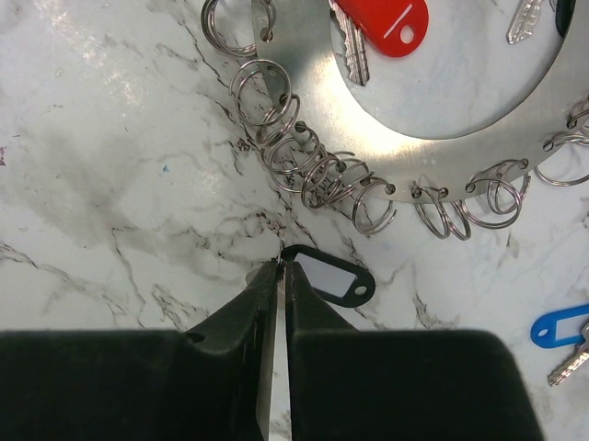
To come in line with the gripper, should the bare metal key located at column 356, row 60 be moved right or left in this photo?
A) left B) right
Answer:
A) left
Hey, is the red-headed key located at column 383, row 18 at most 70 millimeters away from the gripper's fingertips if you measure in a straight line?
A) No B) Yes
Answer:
A) No
